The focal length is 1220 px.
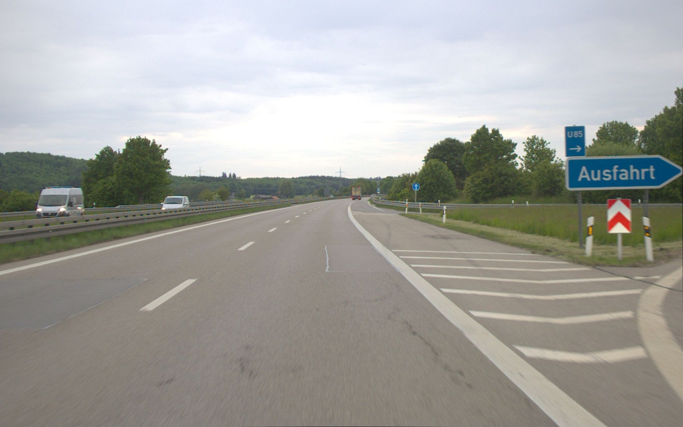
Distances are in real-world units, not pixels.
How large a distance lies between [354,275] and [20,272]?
644 cm

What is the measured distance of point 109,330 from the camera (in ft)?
43.8

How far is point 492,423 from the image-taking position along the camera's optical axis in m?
8.04

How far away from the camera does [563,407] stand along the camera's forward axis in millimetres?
8693

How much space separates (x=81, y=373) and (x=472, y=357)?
3615 millimetres

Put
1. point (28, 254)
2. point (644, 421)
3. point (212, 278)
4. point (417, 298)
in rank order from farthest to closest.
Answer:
point (28, 254), point (212, 278), point (417, 298), point (644, 421)

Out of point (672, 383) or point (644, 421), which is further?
point (672, 383)

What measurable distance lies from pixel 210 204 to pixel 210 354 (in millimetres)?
65081

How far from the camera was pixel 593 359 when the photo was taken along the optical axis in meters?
11.2

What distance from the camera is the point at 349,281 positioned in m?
20.8

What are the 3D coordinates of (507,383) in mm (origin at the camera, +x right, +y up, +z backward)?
(1363, -1398, -9862)

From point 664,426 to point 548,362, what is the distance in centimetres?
306

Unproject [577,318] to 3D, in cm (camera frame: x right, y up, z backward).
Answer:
(291, -133, -1487)

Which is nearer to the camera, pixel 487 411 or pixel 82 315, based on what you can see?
pixel 487 411

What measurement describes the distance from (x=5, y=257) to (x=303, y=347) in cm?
1669

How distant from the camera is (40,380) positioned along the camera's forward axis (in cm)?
979

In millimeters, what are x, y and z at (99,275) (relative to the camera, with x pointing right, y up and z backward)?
(-4376, -1210, -22287)

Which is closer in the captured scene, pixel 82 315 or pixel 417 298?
pixel 82 315

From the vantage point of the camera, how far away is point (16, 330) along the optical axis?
1350 cm

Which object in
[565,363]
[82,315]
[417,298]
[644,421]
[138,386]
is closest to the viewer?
[644,421]

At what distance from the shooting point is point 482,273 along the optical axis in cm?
2339

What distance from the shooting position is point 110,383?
967cm

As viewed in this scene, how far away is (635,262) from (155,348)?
56.2 feet
